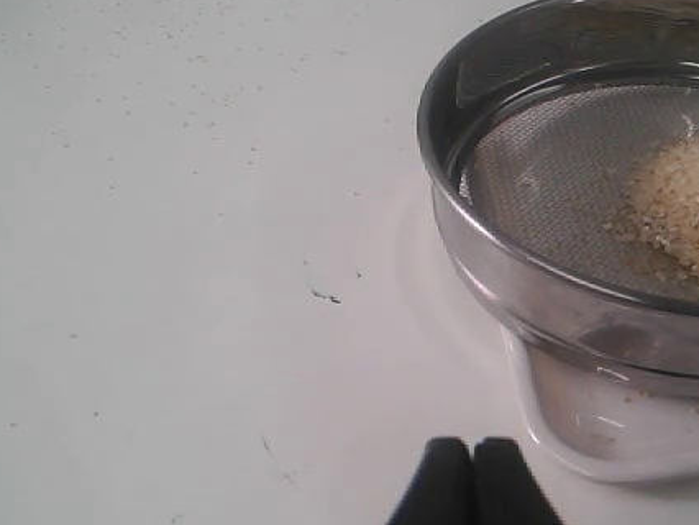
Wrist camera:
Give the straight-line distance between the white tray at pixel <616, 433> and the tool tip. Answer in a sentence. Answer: The white tray at pixel <616, 433> is located 15.9cm from the end effector's fingertips.
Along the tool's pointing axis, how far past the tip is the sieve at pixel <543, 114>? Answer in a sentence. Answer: Only counting the approach direction, the sieve at pixel <543, 114> is forward of the fingertip plane by 28.6cm.
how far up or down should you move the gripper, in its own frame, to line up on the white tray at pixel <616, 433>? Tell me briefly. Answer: It's 7.0cm down.
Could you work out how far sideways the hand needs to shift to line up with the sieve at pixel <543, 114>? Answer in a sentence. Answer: Measured sideways from the fingers, the position of the sieve at pixel <543, 114> is 3.9cm right.
